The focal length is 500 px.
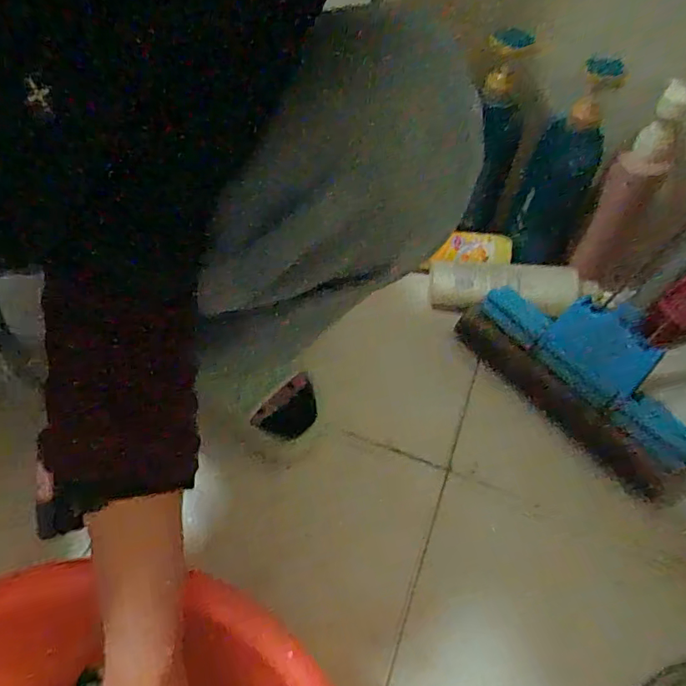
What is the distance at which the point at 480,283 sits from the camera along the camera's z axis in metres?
0.64

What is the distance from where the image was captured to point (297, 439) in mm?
530

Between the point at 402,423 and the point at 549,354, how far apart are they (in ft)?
0.60

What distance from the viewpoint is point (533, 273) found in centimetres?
66.2

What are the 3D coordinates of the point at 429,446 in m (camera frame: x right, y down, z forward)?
(0.096, 0.115, 0.558)

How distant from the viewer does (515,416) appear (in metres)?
0.57

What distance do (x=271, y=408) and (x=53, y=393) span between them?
23.2cm

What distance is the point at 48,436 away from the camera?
0.33 metres

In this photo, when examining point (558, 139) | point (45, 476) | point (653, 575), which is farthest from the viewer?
point (558, 139)

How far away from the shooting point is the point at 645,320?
0.51 m

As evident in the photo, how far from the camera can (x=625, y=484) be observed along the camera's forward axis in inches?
20.18

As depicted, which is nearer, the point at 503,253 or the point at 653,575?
the point at 653,575

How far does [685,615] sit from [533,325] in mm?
315

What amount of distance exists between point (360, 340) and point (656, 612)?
40.1cm

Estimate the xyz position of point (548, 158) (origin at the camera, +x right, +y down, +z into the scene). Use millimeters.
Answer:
(263, -235, 644)

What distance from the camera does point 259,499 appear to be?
1.651 ft

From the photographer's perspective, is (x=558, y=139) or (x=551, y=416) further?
(x=558, y=139)

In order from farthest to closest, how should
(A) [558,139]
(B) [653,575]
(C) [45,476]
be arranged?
(A) [558,139], (B) [653,575], (C) [45,476]

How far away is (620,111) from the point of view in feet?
1.97

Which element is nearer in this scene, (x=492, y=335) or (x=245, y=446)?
(x=245, y=446)

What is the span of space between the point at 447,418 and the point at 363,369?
4.52 inches

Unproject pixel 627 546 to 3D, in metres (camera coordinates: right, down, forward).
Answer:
(0.298, 0.213, 0.528)

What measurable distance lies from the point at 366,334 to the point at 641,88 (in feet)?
1.38
